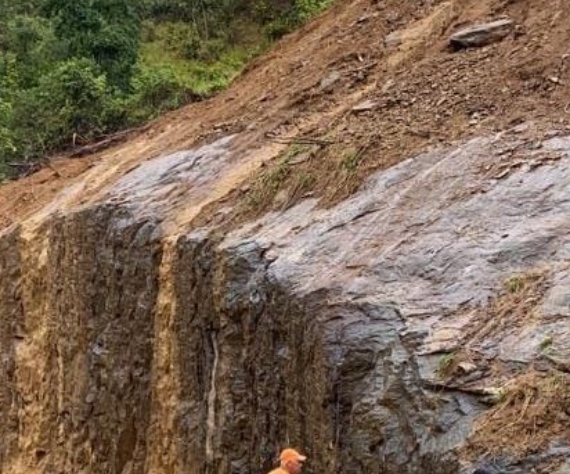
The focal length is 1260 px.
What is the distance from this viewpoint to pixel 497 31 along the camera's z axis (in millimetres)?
24495

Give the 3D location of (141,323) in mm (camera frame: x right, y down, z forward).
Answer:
(-2792, 1686, 24615)

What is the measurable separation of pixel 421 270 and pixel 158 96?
984 inches

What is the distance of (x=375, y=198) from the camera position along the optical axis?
66.6ft

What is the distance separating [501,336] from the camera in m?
15.8

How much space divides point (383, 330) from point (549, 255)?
7.97 feet

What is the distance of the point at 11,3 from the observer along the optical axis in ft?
192

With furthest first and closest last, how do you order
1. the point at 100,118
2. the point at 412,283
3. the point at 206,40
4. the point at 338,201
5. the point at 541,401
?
the point at 206,40, the point at 100,118, the point at 338,201, the point at 412,283, the point at 541,401

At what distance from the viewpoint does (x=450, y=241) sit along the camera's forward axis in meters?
18.1

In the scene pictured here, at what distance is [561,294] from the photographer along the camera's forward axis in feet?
51.9

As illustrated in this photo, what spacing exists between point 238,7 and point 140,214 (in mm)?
29591

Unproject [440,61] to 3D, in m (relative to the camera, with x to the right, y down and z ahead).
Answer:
(3.00, -3.37, 24.52)

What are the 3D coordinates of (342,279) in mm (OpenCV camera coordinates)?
(835, 614, 18379)

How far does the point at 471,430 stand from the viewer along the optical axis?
14915 millimetres

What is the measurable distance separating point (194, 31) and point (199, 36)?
33cm

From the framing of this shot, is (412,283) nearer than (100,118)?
Yes

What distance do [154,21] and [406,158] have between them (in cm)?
3680

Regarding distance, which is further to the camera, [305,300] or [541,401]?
[305,300]

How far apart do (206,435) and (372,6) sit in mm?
12547

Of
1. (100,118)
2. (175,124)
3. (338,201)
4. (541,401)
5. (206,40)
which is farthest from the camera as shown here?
(206,40)

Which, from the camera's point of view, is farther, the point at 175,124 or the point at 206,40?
the point at 206,40

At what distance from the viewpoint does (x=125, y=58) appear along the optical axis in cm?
4518

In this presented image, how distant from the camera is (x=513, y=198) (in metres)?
18.3
